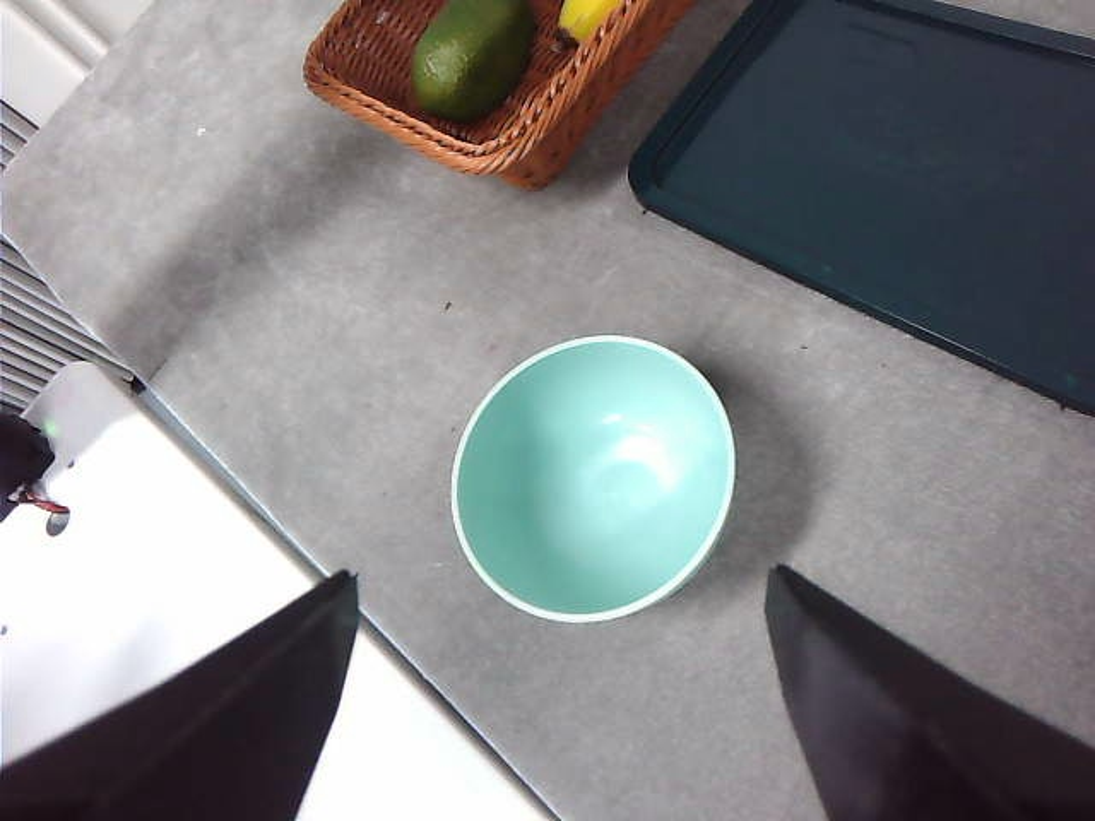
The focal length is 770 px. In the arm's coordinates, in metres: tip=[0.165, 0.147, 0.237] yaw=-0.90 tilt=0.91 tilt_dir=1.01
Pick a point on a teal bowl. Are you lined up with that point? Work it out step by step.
Teal bowl: pixel (594, 474)
Going straight down, the gripper lands at: (773, 719)
Error right in the image ~ -0.071 m
Error up in the image ~ 0.109 m
Image right, in the arm's axes = (cos(yaw), sin(yaw)) = (cos(-0.90), sin(-0.90)) = (0.622, -0.783)
Image up, in the arm's axes = (-sin(yaw), cos(yaw)) = (0.783, 0.622)
Move = error right * image right + error up * image up = -0.071 * (0.622, -0.783) + 0.109 * (0.783, 0.622) = (0.041, 0.123) m
Target = tip + move = (0.165, 0.147) + (0.041, 0.123) = (0.206, 0.270) m
Distance to move = sqrt(0.041**2 + 0.123**2) = 0.130 m
Lined up (within 0.02 m)? 0.130 >= 0.02, so no
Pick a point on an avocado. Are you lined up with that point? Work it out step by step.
Avocado: pixel (471, 52)
Going straight down, the gripper lands at: (773, 719)
Error right in the image ~ -0.118 m
Error up in the image ~ 0.345 m
Image right, in the arm's axes = (cos(yaw), sin(yaw)) = (cos(-0.90), sin(-0.90)) = (0.622, -0.783)
Image up, in the arm's axes = (-sin(yaw), cos(yaw)) = (0.783, 0.622)
Move = error right * image right + error up * image up = -0.118 * (0.622, -0.783) + 0.345 * (0.783, 0.622) = (0.197, 0.307) m
Target = tip + move = (0.165, 0.147) + (0.197, 0.307) = (0.362, 0.454) m
Distance to move = sqrt(0.197**2 + 0.307**2) = 0.365 m
Lined up (within 0.02 m)? 0.365 >= 0.02, so no
